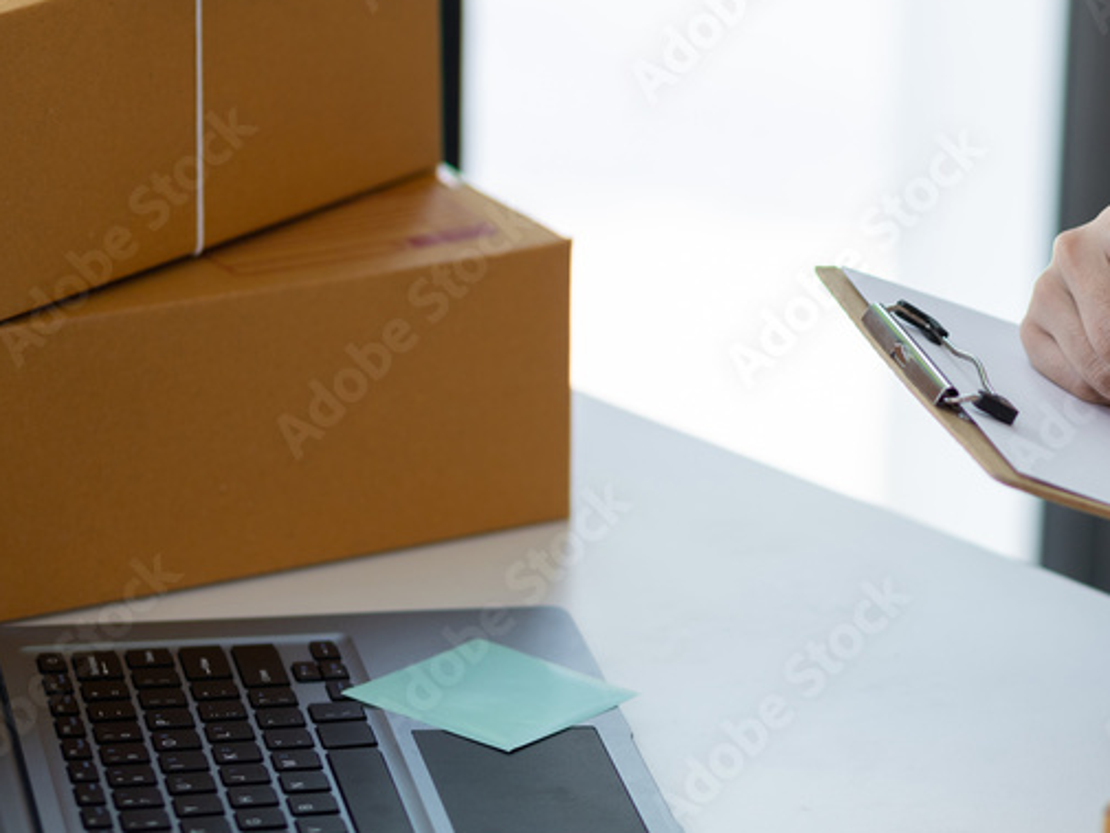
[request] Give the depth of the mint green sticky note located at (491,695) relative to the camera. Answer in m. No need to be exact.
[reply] 1.13 meters
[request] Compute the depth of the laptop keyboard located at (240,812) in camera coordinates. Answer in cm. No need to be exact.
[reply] 102 centimeters
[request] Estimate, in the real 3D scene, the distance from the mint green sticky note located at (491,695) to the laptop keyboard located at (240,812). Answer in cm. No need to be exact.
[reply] 13 centimeters
